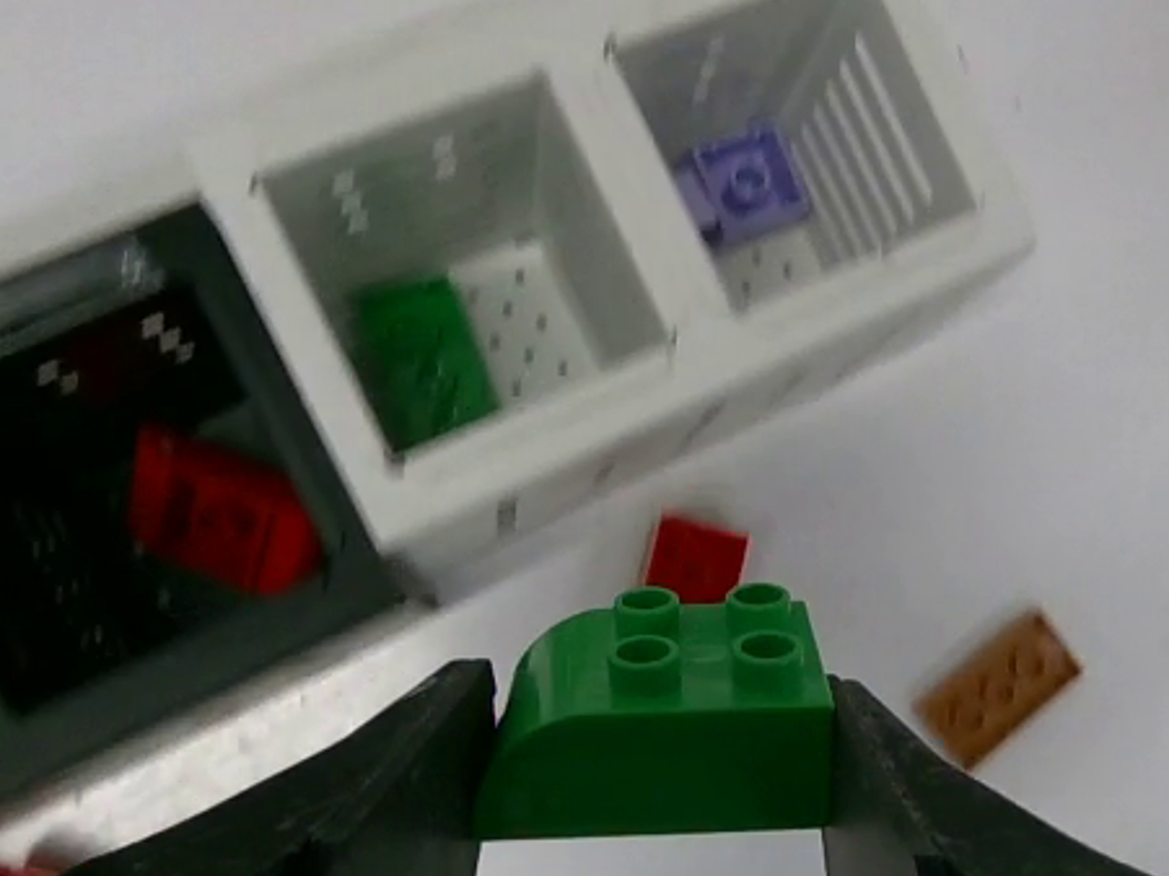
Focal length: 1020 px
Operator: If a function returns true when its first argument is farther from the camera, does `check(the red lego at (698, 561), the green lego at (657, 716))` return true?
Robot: yes
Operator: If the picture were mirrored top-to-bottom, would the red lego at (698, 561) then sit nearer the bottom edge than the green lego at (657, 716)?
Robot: yes
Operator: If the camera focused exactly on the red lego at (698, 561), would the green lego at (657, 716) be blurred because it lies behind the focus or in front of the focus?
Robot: in front of the focus
